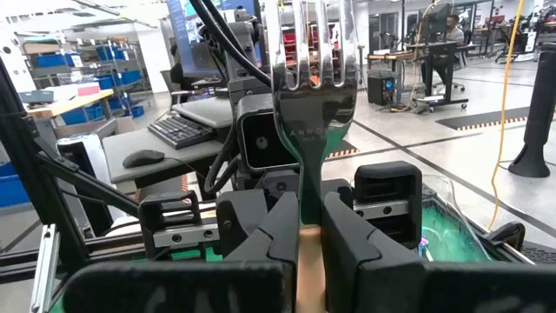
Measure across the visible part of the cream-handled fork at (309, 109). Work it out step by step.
True size ≈ 2.7 cm
Endpoints: (274, 113), (355, 106)
Apparent size = √((355 − 274)² + (113 − 106)²) = 81 px
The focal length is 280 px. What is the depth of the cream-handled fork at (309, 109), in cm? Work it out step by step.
Depth = focal length × true size / apparent size = 280 × 2.7 / 81 = 9.3 cm
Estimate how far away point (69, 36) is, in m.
4.580
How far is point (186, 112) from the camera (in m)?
1.180
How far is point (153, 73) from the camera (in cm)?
498.8
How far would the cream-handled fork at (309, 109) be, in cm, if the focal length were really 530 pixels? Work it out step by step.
Depth = focal length × true size / apparent size = 530 × 2.7 / 81 = 17.7 cm
